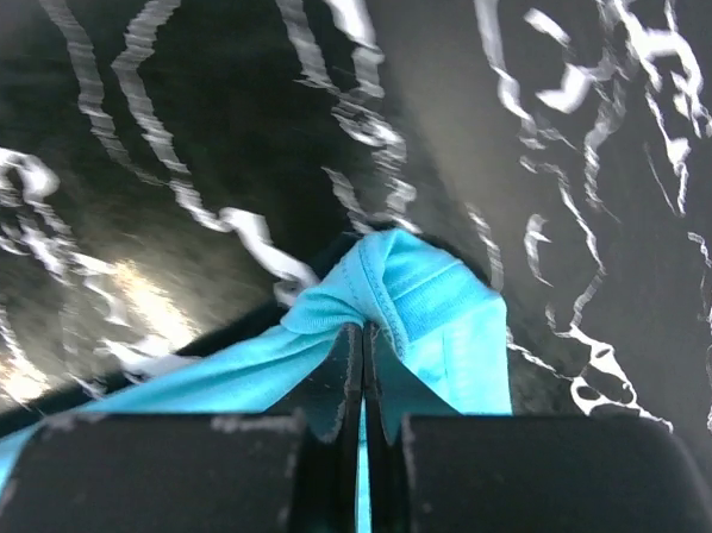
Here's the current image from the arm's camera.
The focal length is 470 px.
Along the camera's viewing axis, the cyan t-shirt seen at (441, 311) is 16.0cm out.
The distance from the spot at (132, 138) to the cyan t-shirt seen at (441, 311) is 10.9cm.
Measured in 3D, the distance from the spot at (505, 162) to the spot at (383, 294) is 5.9cm.
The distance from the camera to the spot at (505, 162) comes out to 15.2cm.
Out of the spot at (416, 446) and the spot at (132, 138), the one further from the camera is the spot at (132, 138).
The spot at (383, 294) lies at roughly 15.0cm from the camera.
